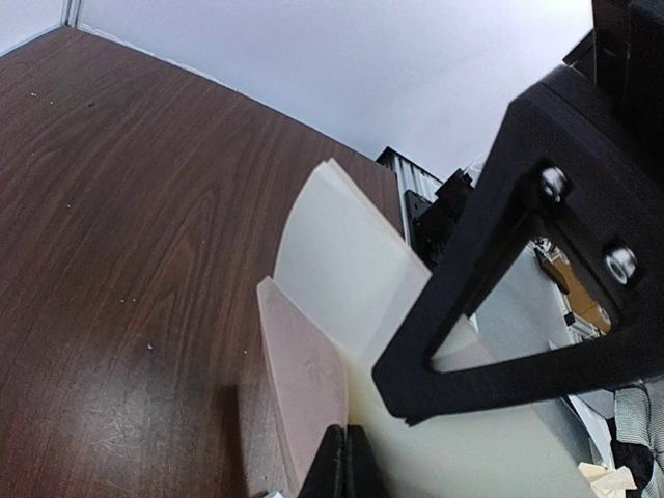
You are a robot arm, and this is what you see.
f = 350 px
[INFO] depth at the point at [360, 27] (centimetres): 49.4
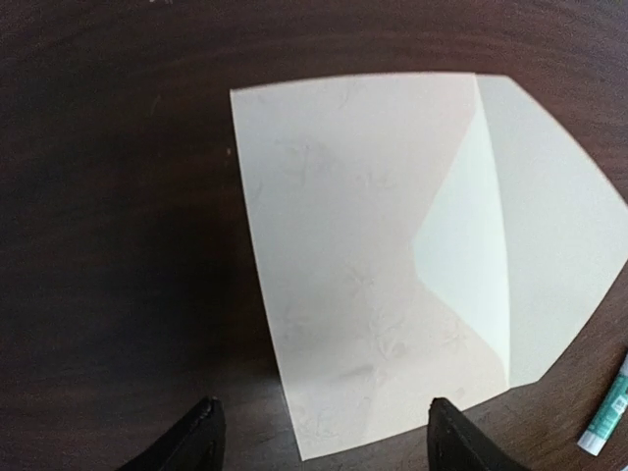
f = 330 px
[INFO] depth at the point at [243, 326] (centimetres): 12.7
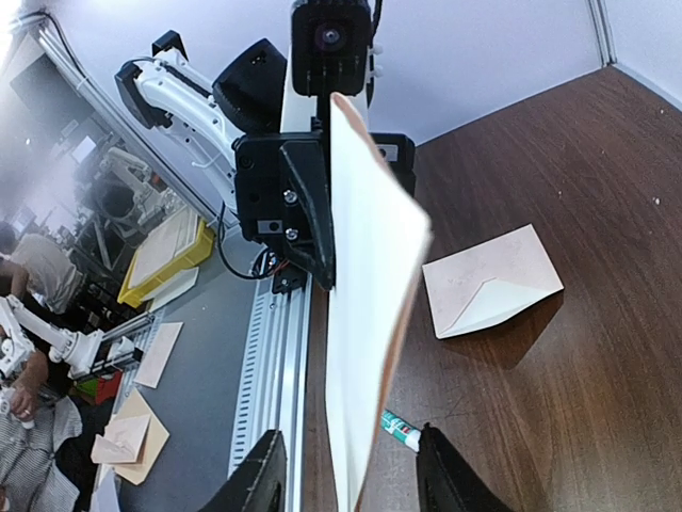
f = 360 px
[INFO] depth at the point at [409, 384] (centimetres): 39.4
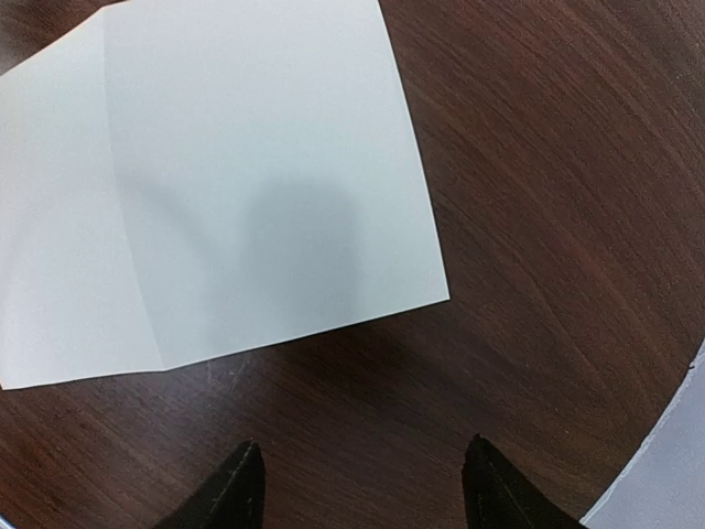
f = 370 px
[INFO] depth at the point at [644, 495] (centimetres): 15.2
